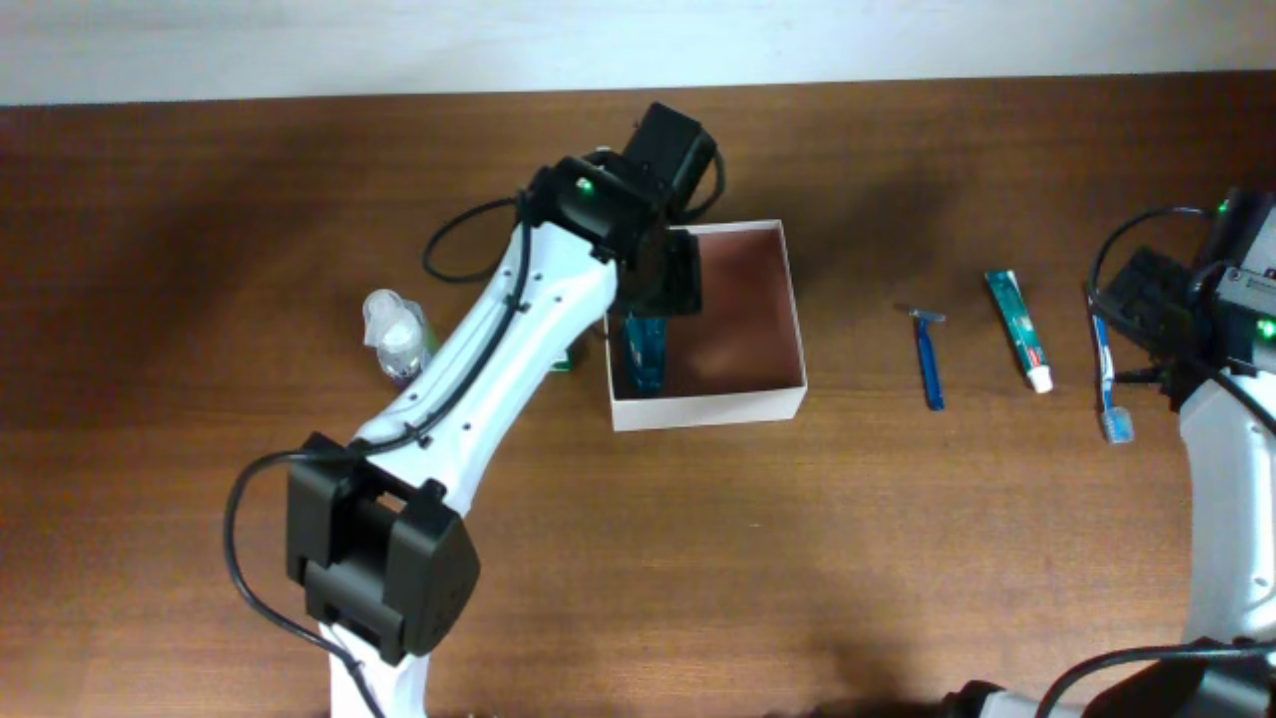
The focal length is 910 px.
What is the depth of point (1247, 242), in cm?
57.8
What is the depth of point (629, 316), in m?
0.736
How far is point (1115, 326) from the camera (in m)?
0.720
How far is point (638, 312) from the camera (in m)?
0.728
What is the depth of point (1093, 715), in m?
0.484
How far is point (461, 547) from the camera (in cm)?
47.9
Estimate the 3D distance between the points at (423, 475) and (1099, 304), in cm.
57.4
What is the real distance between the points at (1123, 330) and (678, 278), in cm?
35.3
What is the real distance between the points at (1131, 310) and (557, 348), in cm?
47.0
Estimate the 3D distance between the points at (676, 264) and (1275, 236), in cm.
40.0
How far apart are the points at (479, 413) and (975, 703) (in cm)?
47.5
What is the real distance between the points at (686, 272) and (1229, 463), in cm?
38.8
